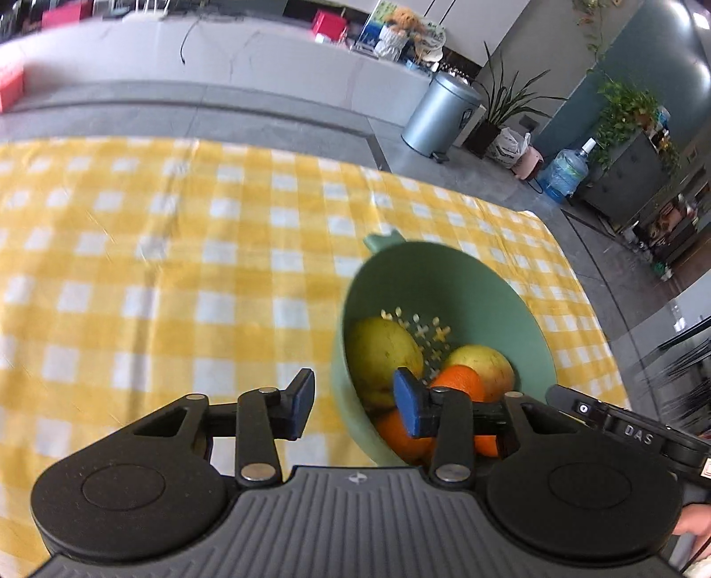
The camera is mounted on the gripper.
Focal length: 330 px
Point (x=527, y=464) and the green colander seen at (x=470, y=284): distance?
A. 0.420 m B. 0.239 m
B
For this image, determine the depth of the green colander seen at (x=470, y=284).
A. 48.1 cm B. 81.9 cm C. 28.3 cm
C
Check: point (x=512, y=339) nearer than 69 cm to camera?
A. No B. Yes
B
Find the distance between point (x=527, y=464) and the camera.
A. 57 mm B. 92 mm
A
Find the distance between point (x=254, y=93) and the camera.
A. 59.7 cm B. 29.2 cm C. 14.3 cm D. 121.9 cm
D
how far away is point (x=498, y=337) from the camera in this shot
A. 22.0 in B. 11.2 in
B
